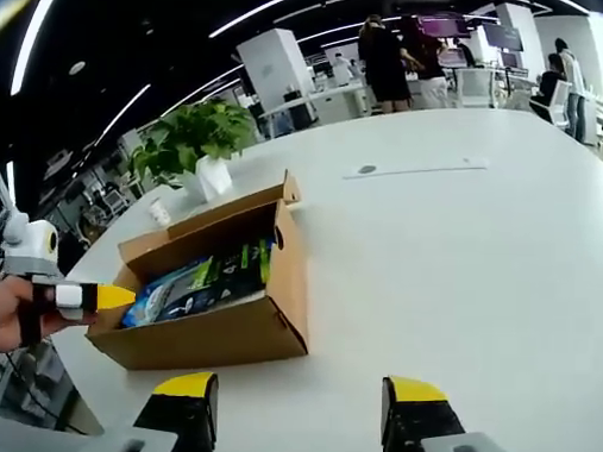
Operator: delta depth pixel column 457, row 89 vs pixel column 138, row 315? Round it.
Robot: 5 ft
Operator: Checking: how far is pixel column 245, row 77 from my camera right now? Round it.
Robot: 17 ft
Operator: How much more distant than pixel column 349, row 418 is pixel column 290, row 61? Round it.
Robot: 14 ft
Operator: Give me the direct distance from pixel column 245, row 77 to pixel column 349, row 418. Round it.
Robot: 21 ft
Operator: which one is more distant pixel column 452, row 85 or pixel column 272, row 365
Robot: pixel column 452, row 85
Operator: Tell me how far it is between pixel column 138, row 315 and pixel column 452, row 85. Round it.
Robot: 10 ft
